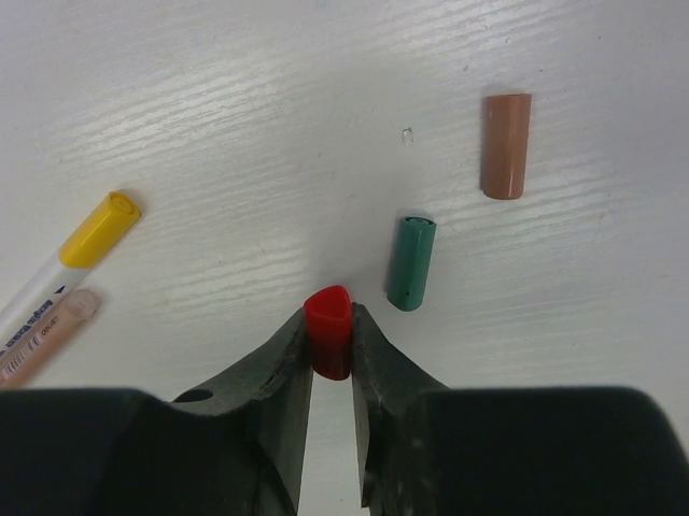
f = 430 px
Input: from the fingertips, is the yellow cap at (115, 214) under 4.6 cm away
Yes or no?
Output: No.
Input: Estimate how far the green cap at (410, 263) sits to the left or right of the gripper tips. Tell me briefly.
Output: For the green cap at (410, 263): 3 cm to the right.
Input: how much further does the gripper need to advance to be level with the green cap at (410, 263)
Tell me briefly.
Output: 1 cm.
